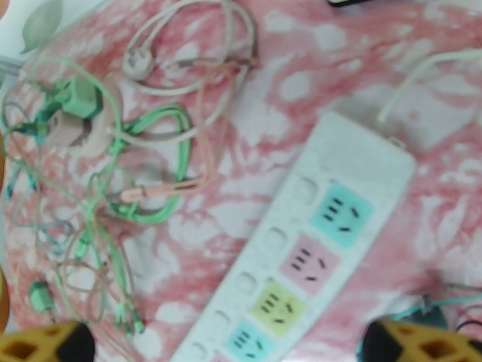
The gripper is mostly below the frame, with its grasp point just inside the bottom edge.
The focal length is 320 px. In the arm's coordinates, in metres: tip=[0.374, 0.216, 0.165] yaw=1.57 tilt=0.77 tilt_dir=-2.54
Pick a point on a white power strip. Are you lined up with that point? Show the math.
White power strip: pixel (347, 181)
Spot straight below the gripper: (324, 285)
Offset right in the image ~ 0.019 m
Offset up in the image ~ 0.071 m
Image right, in the arm's axes = (cos(yaw), sin(yaw)) = (cos(1.57), sin(1.57)) = (0.001, 1.000)
Image up, in the arm's axes = (-sin(yaw), cos(yaw)) = (-1.000, 0.001)
Move = offset right * image right + offset up * image up = 0.019 * (0.001, 1.000) + 0.071 * (-1.000, 0.001) = (-0.071, 0.019) m
Goal = tip + move = (0.374, 0.216) + (-0.071, 0.019) = (0.303, 0.235) m
Length of the move = sqrt((-0.071)**2 + 0.019**2) = 0.073 m
Lined up (within 0.02 m)? 0.073 >= 0.02, so no
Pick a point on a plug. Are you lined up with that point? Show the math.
Plug: pixel (137, 63)
Spot straight below the gripper: (324, 285)
Offset right in the image ~ -0.189 m
Offset up in the image ~ 0.224 m
Image right, in the arm's axes = (cos(yaw), sin(yaw)) = (cos(1.57), sin(1.57)) = (0.001, 1.000)
Image up, in the arm's axes = (-sin(yaw), cos(yaw)) = (-1.000, 0.001)
Move = offset right * image right + offset up * image up = -0.189 * (0.001, 1.000) + 0.224 * (-1.000, 0.001) = (-0.224, -0.189) m
Goal = tip + move = (0.374, 0.216) + (-0.224, -0.189) = (0.150, 0.027) m
Length of the move = sqrt((-0.224)**2 + (-0.189)**2) = 0.293 m
Lined up (within 0.02 m)? 0.293 >= 0.02, so no
